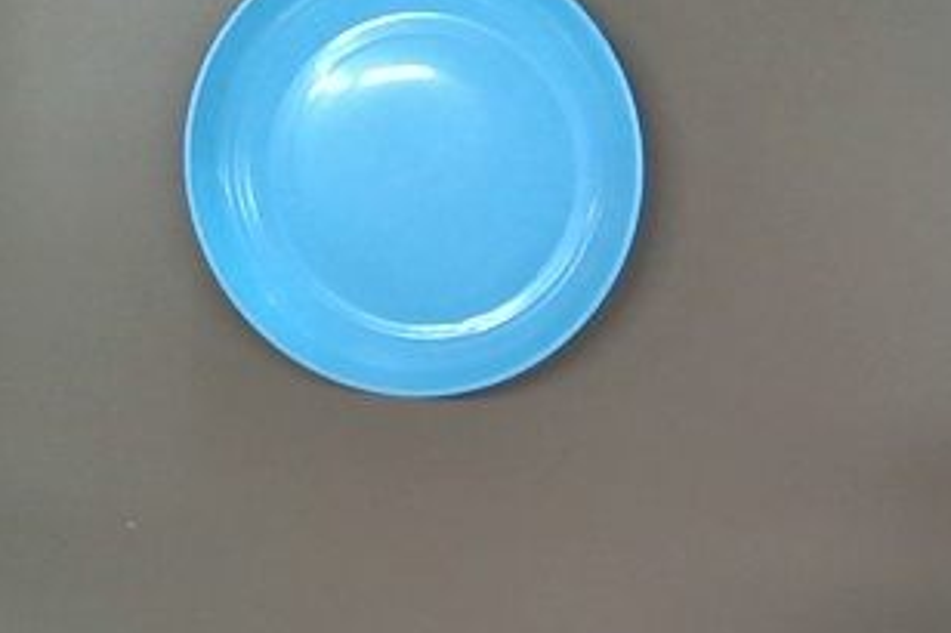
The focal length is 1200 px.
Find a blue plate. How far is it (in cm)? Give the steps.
Position in the image: (412, 115)
Endpoints: (186, 162), (640, 162)
Size in pixels = 640 - 186 = 454 px
Physical size ≈ 19.9 cm
Depth = focal length × physical size / size in pixels = 1200 × 19.9 / 454 = 52.6 cm
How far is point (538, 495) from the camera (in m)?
0.57
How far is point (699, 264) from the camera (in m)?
0.54
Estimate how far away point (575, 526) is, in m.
0.57
